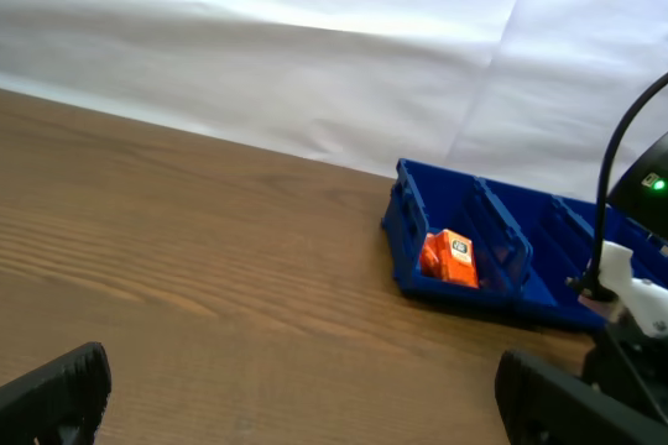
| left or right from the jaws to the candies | right |
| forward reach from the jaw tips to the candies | 266 mm |
